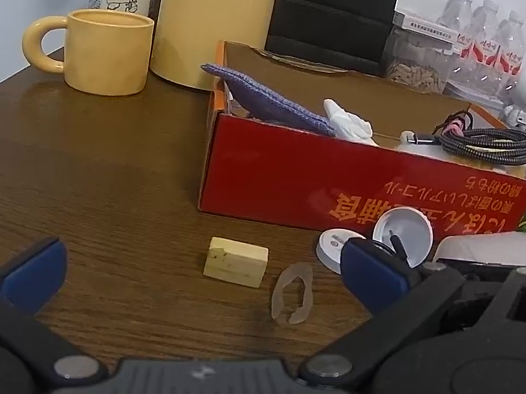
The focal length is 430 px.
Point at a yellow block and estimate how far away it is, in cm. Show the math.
Position in the image: (230, 261)
Edges: (208, 255), (265, 269)
Span in the image = √((265 − 208)² + (269 − 255)²) = 59 px
Real span ≈ 3.1 cm
Depth = focal length × real span / span in the image = 430 × 3.1 / 59 = 22.6 cm
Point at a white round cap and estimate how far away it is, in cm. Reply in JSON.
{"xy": [329, 245], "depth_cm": 25.7}
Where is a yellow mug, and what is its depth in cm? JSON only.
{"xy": [108, 45], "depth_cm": 42.4}
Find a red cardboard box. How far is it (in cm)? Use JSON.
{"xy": [265, 172], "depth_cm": 26.5}
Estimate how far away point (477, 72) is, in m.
0.66
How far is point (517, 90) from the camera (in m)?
0.67
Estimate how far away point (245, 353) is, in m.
0.18
